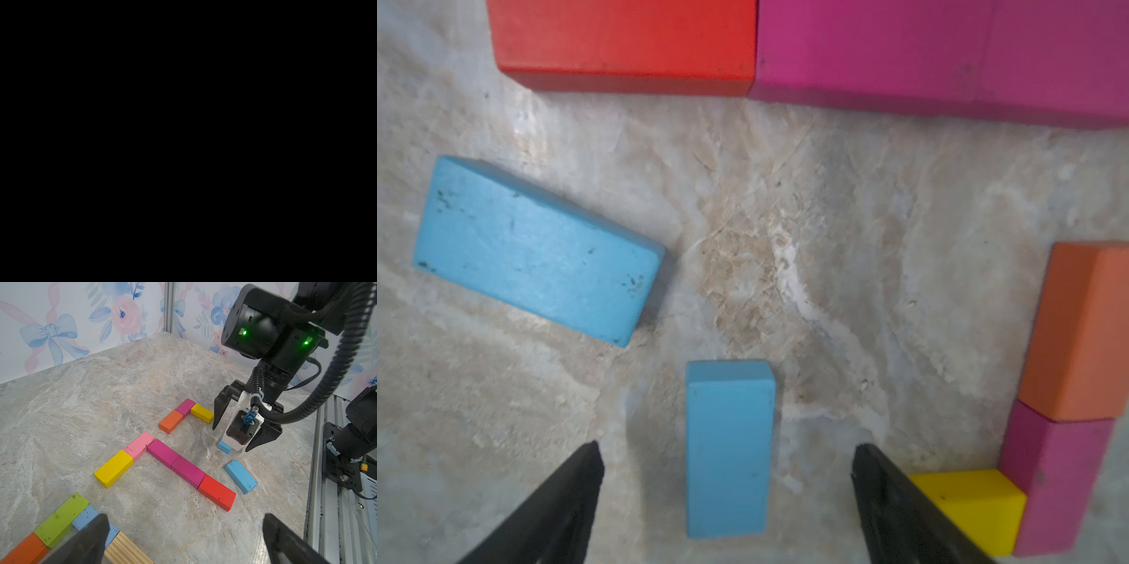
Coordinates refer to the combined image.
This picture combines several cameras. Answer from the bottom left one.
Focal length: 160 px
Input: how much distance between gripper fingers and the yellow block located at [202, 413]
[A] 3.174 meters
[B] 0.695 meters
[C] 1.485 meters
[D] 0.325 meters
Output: D
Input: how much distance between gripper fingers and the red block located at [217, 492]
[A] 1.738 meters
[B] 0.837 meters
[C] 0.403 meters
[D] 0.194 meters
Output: D
